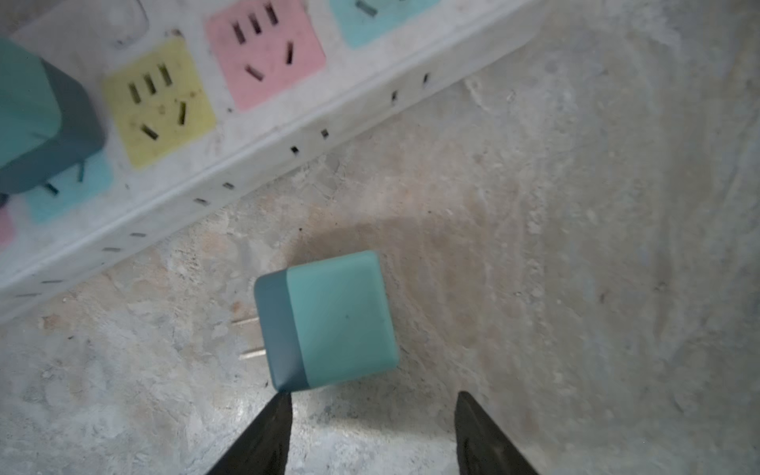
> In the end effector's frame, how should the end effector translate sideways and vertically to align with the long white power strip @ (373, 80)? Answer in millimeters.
right: 1 mm and up: 96 mm
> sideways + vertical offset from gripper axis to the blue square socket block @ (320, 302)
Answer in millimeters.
left: 18 mm and up: 31 mm
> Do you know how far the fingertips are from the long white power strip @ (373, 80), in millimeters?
106 mm
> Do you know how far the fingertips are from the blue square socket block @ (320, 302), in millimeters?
38 mm
